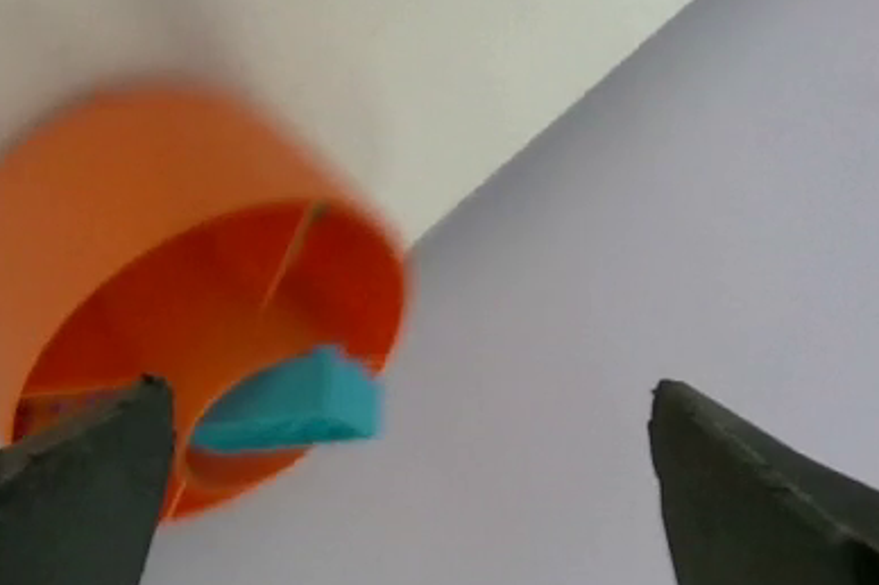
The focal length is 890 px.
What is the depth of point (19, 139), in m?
0.301
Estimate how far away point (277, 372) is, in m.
0.283
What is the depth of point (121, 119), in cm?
29.5
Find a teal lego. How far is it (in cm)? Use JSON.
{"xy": [293, 404], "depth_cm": 27.9}
